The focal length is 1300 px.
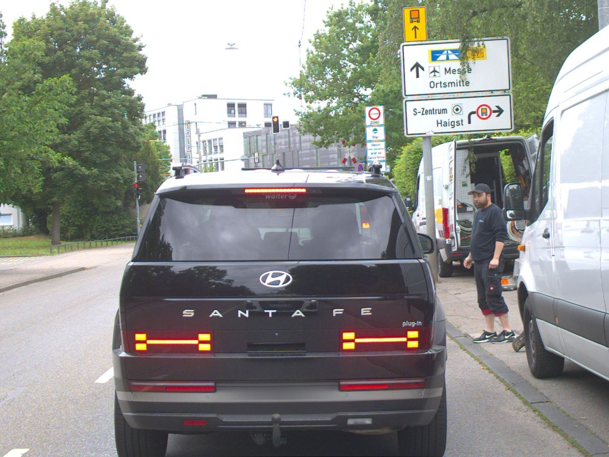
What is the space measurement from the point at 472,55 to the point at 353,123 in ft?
128

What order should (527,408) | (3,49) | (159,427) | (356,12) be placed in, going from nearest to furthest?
(159,427), (527,408), (3,49), (356,12)

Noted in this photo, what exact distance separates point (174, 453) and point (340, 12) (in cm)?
5731

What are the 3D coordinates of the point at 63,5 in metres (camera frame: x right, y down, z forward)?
(-11.35, -10.44, 61.55)

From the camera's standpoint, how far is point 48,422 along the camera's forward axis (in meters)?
9.29

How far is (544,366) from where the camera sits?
1091 centimetres

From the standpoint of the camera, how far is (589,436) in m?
8.45

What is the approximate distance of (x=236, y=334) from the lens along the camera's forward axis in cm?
669

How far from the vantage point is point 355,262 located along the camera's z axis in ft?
22.1

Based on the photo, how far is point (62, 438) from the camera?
8640mm

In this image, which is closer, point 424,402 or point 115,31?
point 424,402

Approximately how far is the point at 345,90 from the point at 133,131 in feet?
34.9

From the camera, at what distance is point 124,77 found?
198 feet

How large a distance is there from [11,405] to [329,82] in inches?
2134

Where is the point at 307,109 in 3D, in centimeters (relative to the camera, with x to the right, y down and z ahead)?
(15, -595, 6593)

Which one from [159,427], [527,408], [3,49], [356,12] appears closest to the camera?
[159,427]

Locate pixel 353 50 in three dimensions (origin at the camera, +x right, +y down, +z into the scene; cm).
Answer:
(241, -871, 6403)

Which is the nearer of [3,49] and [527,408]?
[527,408]

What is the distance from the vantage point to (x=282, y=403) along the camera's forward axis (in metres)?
6.71

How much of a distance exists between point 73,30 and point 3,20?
2445 cm

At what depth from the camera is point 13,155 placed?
1448 inches

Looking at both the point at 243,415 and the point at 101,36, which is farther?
the point at 101,36

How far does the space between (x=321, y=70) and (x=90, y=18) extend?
11259 mm
